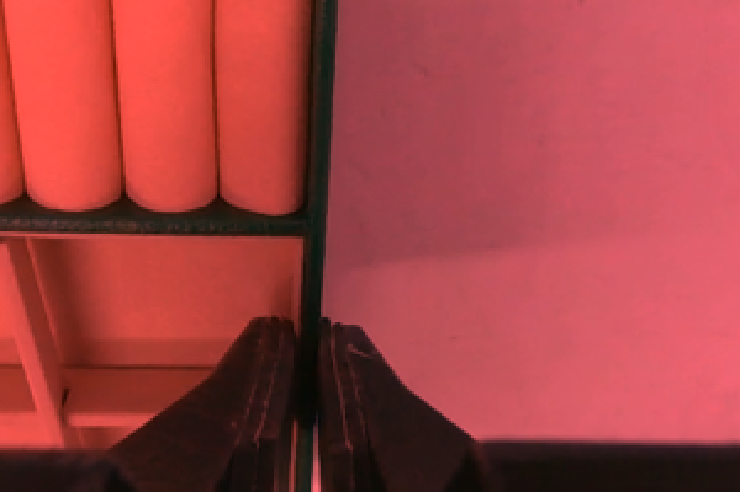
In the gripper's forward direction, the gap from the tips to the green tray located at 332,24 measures 0.6 inches.
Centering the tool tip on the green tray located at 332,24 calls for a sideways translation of 0.3 inches right.
